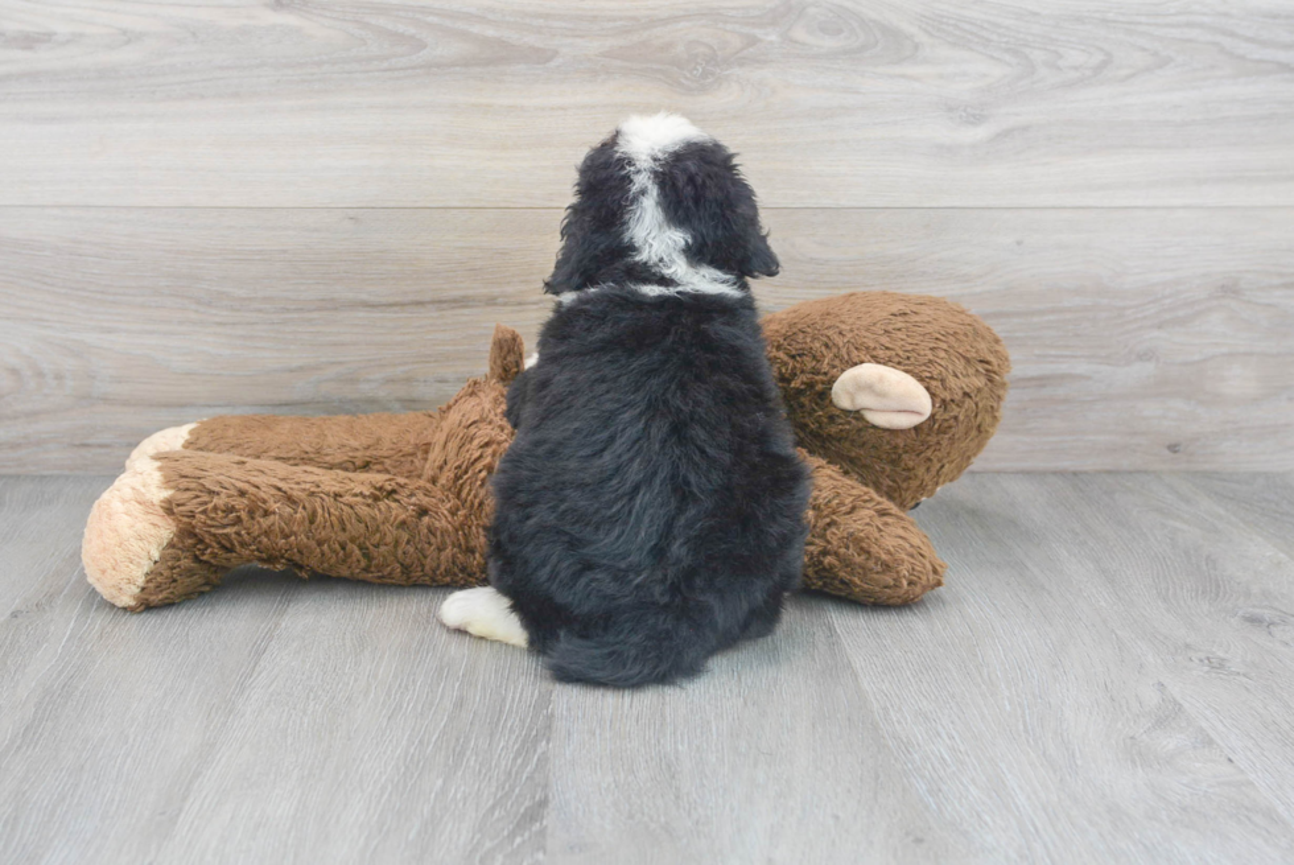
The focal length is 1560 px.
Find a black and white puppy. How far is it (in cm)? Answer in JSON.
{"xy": [647, 431], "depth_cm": 86.7}
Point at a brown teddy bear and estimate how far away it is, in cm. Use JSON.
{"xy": [439, 470], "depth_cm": 99.3}
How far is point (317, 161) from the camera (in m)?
1.12
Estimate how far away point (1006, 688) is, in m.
0.88
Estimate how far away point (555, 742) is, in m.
0.82
